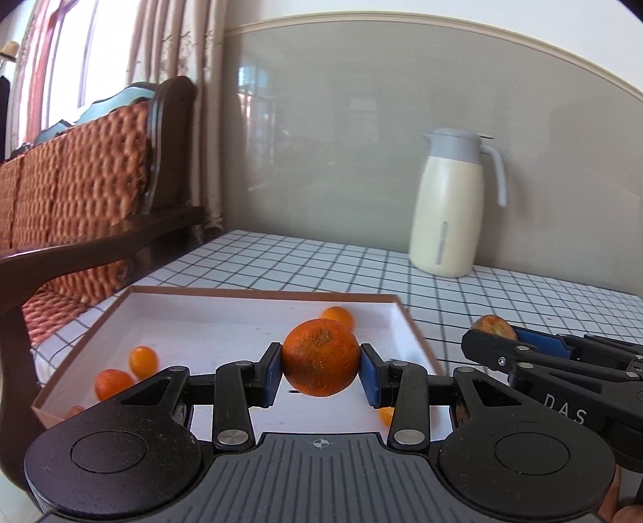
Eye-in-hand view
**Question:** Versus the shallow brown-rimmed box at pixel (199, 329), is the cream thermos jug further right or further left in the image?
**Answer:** right

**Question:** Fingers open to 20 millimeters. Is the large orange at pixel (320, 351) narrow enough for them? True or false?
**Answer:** False

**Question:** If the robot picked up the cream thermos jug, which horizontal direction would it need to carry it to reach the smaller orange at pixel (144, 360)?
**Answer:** left

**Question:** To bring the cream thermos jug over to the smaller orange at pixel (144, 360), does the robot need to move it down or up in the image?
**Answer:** down

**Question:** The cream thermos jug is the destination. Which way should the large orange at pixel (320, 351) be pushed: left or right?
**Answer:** right

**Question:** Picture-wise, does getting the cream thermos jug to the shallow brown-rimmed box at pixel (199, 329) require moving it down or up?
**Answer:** down

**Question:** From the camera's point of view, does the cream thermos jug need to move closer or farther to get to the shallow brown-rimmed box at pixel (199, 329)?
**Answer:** closer

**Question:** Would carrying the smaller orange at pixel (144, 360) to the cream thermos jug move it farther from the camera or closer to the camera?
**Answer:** farther

